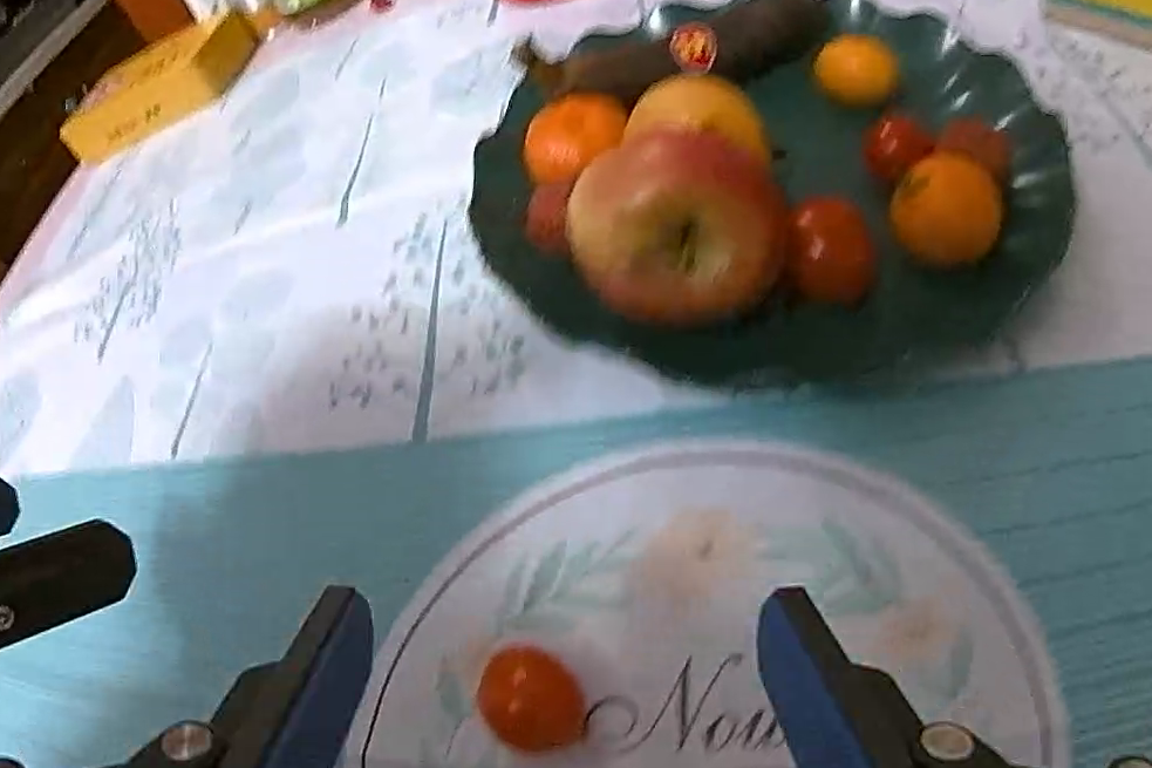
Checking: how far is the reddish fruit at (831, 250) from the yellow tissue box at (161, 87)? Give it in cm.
Around 54.0cm.

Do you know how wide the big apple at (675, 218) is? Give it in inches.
It measures about 2.5in.

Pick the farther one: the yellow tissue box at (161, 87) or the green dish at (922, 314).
The yellow tissue box is the farther one.

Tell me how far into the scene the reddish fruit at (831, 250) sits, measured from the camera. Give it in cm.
The camera is 20.8cm from the reddish fruit at (831, 250).

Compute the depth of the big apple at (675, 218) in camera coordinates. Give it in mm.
Maybe 191mm.

